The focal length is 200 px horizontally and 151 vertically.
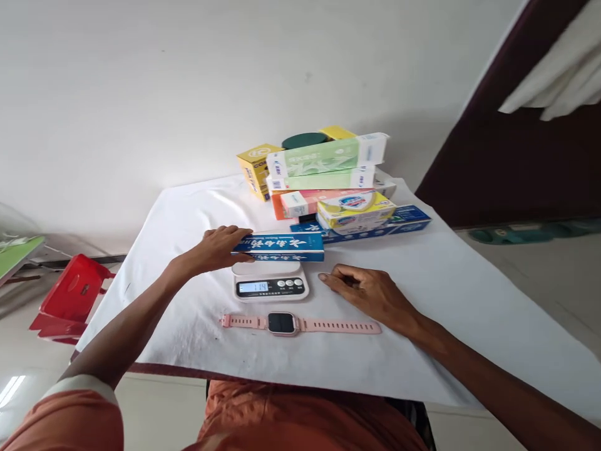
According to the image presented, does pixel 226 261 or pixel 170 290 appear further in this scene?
pixel 226 261

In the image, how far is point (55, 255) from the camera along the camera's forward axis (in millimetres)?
869

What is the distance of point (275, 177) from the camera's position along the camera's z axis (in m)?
0.413

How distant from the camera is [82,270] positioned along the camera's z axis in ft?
2.054

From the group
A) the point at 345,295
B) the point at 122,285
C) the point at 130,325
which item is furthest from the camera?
the point at 122,285

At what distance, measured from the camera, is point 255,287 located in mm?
368

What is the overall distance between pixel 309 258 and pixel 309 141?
1.242ft

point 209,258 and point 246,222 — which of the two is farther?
point 246,222

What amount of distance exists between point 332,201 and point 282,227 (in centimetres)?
15.9

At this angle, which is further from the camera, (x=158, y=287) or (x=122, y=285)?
(x=122, y=285)

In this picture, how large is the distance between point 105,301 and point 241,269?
0.349 m

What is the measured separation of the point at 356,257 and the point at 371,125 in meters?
0.570

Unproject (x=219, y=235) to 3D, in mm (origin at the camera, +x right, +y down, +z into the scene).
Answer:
(-134, 22, 323)

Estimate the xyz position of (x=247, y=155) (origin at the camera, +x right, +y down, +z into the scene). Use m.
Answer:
(-0.130, -0.234, 0.492)

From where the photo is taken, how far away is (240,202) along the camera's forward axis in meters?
0.577

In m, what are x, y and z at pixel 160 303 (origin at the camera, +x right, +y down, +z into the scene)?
(-0.186, 0.144, 0.231)

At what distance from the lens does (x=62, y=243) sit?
2.769ft

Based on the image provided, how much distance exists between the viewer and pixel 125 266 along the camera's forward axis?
0.413 meters

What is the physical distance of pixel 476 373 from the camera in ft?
0.929

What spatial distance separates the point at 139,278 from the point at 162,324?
0.165m

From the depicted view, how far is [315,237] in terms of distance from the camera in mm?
379

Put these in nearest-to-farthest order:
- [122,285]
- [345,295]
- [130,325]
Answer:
[130,325]
[345,295]
[122,285]

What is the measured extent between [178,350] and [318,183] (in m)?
0.463
